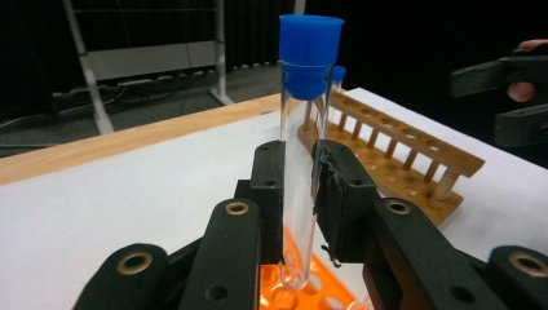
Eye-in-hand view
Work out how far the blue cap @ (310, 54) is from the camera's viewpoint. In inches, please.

Approximately 2.5 in.

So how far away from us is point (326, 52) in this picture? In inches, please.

I'd say 2.5 in.

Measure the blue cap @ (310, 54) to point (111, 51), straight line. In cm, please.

Around 172.7 cm, point to point.

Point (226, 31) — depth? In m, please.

Point (226, 31) sits about 2.222 m away.

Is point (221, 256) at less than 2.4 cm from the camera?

No

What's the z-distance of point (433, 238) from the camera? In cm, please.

I'd estimate 6.1 cm.

